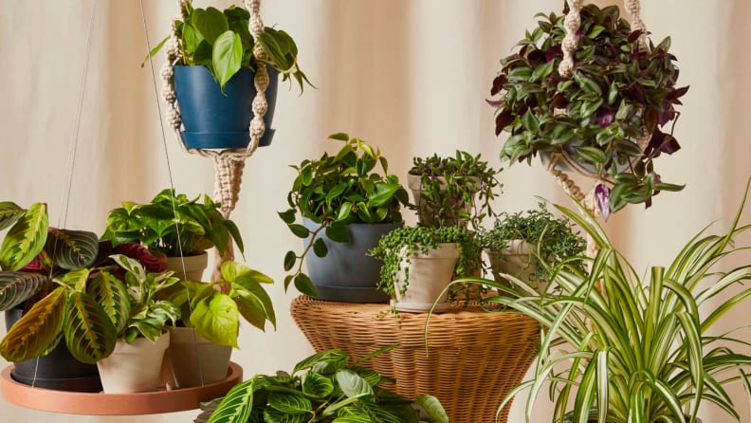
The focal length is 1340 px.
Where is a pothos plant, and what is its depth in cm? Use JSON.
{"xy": [231, 44], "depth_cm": 195.5}
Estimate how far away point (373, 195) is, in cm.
216.5
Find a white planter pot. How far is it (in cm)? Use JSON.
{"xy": [427, 279], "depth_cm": 207.2}
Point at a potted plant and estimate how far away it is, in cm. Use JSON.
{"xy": [341, 220], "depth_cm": 216.3}
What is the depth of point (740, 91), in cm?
279.2
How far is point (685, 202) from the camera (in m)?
2.818
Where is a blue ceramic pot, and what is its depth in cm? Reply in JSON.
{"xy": [220, 107], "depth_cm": 201.3}
